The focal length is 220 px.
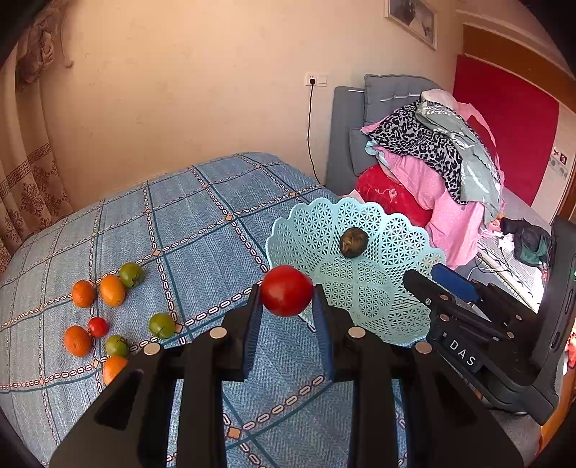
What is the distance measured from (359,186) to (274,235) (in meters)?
1.288

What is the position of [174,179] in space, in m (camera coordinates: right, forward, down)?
(-0.254, 0.453, -0.131)

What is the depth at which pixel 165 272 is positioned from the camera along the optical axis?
10.34 inches

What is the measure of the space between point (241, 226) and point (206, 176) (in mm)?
194

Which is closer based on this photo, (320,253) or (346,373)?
(346,373)

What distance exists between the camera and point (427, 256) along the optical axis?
0.796ft

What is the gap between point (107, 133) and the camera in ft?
2.309

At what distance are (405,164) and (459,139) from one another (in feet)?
1.243

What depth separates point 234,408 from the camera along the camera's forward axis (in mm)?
153

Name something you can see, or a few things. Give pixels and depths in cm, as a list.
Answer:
- bed (202, 216): 34.3 cm
- pale blue lattice basket (389, 310): 22.4 cm

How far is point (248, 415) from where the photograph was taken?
0.149 m

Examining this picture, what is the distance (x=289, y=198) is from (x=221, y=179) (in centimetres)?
15.6

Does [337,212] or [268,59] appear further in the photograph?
[268,59]

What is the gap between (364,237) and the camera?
0.272 meters

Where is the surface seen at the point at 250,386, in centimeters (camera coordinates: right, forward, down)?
(-3.3, 17.2, 14.0)

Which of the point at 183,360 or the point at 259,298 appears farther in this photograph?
the point at 259,298

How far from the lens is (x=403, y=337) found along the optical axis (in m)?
0.166

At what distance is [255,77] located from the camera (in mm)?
954
